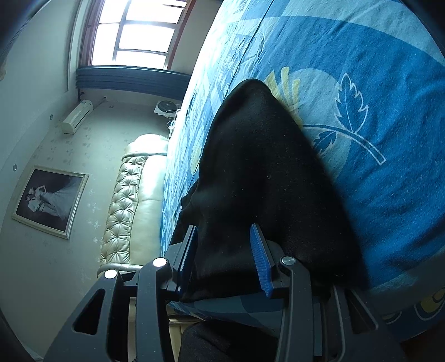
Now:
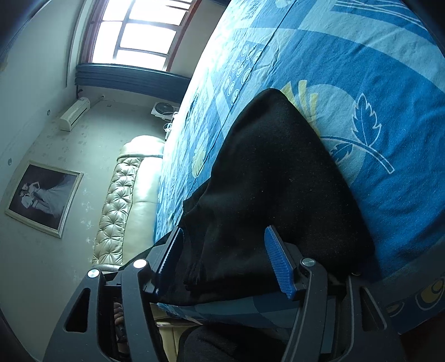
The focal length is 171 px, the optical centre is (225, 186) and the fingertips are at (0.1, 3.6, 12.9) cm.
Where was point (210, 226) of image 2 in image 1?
[199, 224]
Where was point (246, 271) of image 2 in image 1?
[232, 269]
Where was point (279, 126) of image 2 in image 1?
[254, 118]
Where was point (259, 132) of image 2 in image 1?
[237, 126]
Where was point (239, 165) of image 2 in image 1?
[218, 160]
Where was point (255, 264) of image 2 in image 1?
[241, 262]
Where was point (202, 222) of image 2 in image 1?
[194, 219]
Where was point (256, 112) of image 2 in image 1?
[234, 105]
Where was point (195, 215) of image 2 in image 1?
[189, 212]
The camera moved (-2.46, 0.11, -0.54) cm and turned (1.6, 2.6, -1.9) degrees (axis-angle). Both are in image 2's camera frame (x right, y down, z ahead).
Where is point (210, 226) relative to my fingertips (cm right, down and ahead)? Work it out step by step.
Same point in image 1: (199, 224)
Lens distortion: small
Corrected for the turn = (199, 224) rotated by (-1.6, -2.6, 1.9) degrees = (189, 228)
Disparity in x = 189 - 210 = -21 px
Pixels from centre = 189 - 225 = -36 px
Depth = (focal length · move right - pixels from centre · move ahead) / disparity = (171 · (-2.46) - (-36) · (-0.54)) / (-21) = (-420.66 - 19.44) / (-21) = -440.1 / (-21) = 21.0 cm
Right of the camera ≈ -1.9 cm
Down from the camera ≈ 5.1 cm
Offset = (right, down, depth) - fingertips = (-1.9, 5.1, 21.0) - (0.1, 3.6, 12.9) = (-2.0, 1.5, 8.1) cm
Would the fingertips close on that exact spot? no
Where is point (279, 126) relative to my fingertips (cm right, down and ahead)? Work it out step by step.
Same point in image 1: (254, 118)
Lens distortion: small
Corrected for the turn = (254, 118) rotated by (-1.6, -2.6, 1.9) degrees = (248, 125)
Disparity in x = 248 - 279 = -31 px
Pixels from centre = 248 - 225 = 23 px
Depth = (focal length · move right - pixels from centre · move ahead) / disparity = (171 · (-2.46) - 23 · (-0.54)) / (-31) = (-420.66 - (-12.42)) / (-31) = -408.24 / (-31) = 13.2 cm
Right of the camera ≈ 4.5 cm
Down from the camera ≈ -5.1 cm
Offset = (right, down, depth) - fingertips = (4.5, -5.1, 13.2) - (0.1, 3.6, 12.9) = (4.4, -8.7, 0.3) cm
Would the fingertips close on that exact spot? no
